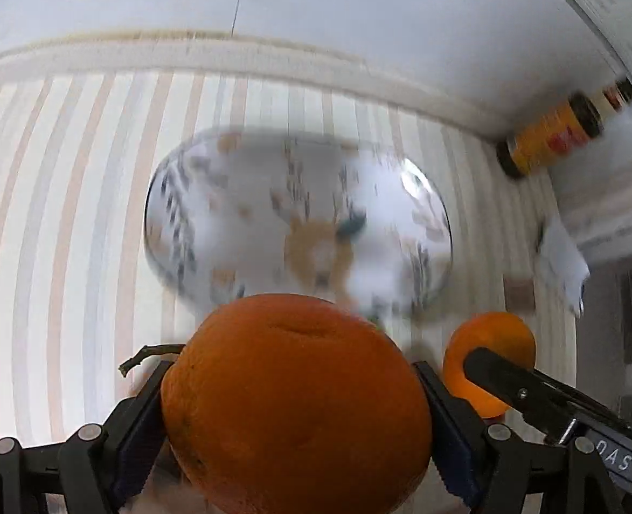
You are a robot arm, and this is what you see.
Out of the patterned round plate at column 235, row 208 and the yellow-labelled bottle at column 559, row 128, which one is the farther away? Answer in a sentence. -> The more distant is the yellow-labelled bottle.
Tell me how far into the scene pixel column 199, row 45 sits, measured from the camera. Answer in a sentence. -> It's roughly 25.1 centimeters from the lens.
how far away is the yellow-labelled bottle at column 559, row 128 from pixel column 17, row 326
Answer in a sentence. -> I get 60.9 centimeters.
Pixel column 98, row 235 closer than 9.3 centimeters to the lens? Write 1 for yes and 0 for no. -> 0
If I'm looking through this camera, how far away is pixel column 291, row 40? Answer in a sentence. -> I'd say 27.2 centimeters.
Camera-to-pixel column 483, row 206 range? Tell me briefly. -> Roughly 37.4 centimeters.
